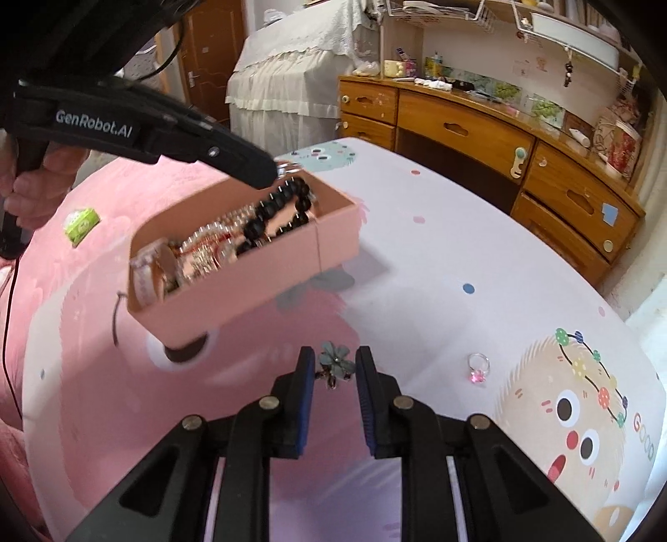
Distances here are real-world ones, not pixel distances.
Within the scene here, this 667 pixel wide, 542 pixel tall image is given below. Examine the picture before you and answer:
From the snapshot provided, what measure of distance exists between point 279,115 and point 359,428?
61.03 inches

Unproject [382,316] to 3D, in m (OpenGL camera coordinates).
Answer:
(0.032, -0.020, -0.171)

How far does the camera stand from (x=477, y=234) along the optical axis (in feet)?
0.731

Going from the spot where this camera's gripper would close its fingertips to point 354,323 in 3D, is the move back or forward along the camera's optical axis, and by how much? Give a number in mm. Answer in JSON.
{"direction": "forward", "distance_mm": 39}

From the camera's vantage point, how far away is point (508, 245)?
21.3 cm

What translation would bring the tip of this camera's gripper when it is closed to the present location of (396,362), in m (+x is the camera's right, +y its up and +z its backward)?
(0.037, -0.010, -0.020)

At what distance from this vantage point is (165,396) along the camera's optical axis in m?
0.135

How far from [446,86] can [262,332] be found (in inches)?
35.56

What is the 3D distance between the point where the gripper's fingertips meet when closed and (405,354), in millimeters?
49

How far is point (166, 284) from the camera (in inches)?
7.06

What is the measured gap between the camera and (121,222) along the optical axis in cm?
53.3

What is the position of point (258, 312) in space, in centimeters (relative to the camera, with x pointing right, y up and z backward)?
(-5.4, -1.8, -17.6)

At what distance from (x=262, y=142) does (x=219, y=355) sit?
5.386 ft

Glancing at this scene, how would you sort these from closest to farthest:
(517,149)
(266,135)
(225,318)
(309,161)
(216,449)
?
(216,449)
(225,318)
(309,161)
(517,149)
(266,135)

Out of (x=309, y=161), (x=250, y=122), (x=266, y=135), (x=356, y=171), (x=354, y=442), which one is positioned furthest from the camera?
(x=250, y=122)

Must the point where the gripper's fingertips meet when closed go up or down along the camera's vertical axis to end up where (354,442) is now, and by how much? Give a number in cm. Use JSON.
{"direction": "down", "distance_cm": 4.8}

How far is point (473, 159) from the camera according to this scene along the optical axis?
0.595 metres

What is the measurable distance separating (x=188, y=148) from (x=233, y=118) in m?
2.422

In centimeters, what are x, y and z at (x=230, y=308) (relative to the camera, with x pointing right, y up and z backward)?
(-7.2, -1.5, -16.6)

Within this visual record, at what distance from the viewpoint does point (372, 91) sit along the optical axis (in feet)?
2.424

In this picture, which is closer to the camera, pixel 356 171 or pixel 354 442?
pixel 354 442

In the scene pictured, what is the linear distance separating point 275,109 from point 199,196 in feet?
4.391

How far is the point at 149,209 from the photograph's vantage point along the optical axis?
54.9cm

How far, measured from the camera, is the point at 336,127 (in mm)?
1014

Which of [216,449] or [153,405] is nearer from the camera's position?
[216,449]

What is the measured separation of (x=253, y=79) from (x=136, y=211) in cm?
131.4

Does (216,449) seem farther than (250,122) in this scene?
No
